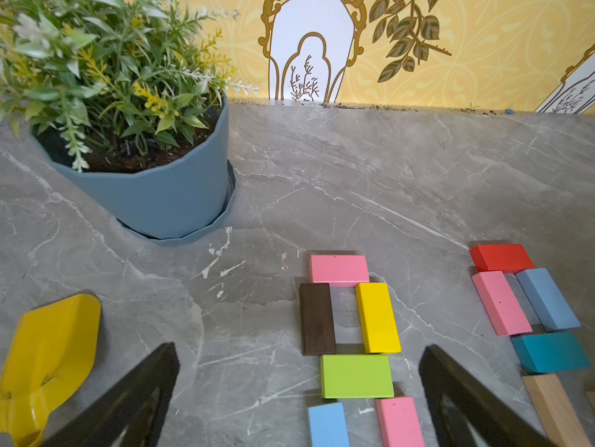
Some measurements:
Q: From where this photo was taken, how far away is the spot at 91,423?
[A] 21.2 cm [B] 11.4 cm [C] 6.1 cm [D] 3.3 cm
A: C
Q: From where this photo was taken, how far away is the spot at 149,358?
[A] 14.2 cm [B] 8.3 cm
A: B
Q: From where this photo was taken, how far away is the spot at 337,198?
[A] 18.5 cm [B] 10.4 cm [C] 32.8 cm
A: C
